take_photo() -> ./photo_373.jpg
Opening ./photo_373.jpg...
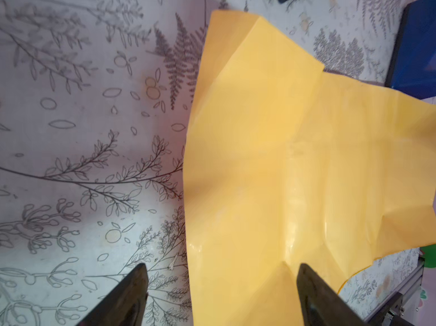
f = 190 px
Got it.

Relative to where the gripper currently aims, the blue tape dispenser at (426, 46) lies 12.3 inches to the right and 4.3 inches up.
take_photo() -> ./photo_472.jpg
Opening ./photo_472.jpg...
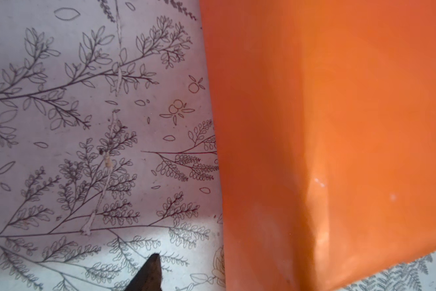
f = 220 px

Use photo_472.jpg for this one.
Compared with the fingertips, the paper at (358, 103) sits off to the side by 1.4 inches to the right.
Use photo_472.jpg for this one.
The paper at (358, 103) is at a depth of 2.3 inches.
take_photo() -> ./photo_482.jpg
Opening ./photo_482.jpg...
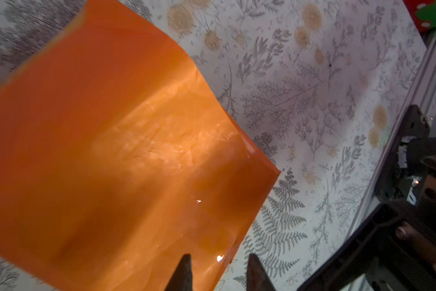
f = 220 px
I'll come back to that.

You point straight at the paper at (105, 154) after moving 2.5 inches to the left and 0.9 inches up.
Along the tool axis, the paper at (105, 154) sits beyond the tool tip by 1.9 inches.
